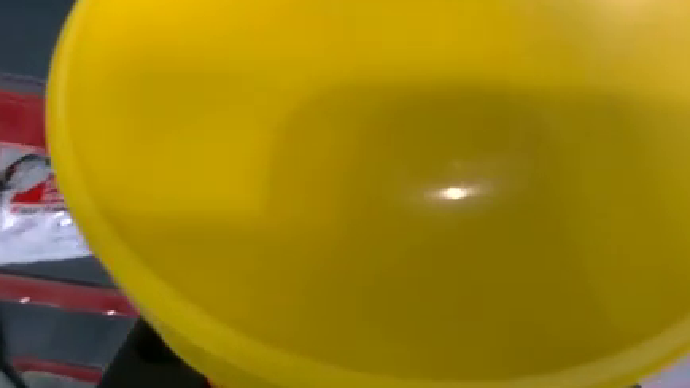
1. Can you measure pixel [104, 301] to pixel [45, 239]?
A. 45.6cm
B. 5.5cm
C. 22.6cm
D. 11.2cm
D
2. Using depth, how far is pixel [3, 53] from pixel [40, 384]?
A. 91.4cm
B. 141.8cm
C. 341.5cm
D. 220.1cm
A
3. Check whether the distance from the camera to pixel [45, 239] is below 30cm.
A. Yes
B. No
B
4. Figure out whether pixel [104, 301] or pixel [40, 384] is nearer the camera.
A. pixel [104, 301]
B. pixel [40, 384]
A
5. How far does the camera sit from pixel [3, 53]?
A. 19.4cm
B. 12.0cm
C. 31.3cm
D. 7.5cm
C
